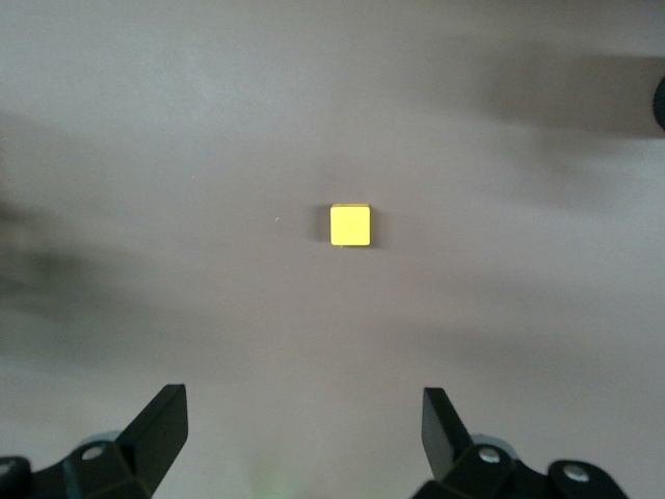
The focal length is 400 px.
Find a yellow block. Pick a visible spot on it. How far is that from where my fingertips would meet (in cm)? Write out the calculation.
Where the fingertips would meet: pixel (308, 397), depth: about 16.4 cm
Yellow block: pixel (349, 218), depth: about 50.8 cm
Forward = object depth - fingertip depth = 50.8 - 16.4 = 34.4 cm
Right of the fingertips: about 2.9 cm
Down from the fingertips: about -10.0 cm
Distance = sqrt(forward^2 + right^2 + down^2) = sqrt(34.4^2 + 2.9^2 + (-10.0)^2) = 35.9 cm
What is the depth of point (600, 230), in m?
0.54
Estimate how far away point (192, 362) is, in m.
0.62
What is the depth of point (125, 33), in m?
0.53
